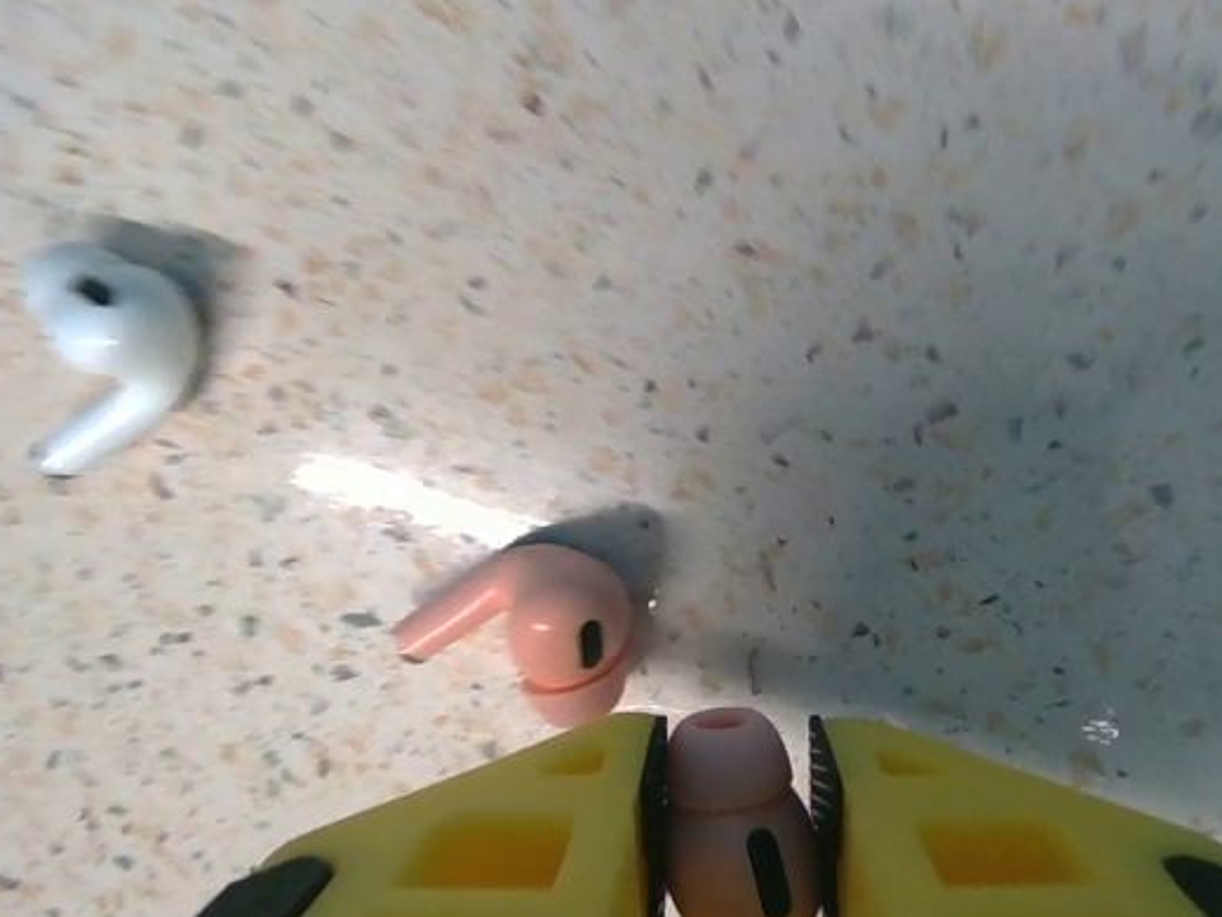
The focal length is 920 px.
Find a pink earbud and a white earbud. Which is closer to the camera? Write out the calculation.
Pink earbud: at (739, 854), depth ~ 8.1 cm
White earbud: at (104, 332), depth ~ 10.7 cm
Depths: 8.1 < 10.7
Closer: pink earbud
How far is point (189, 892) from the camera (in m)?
0.141
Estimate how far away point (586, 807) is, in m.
0.070
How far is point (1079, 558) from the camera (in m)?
0.105
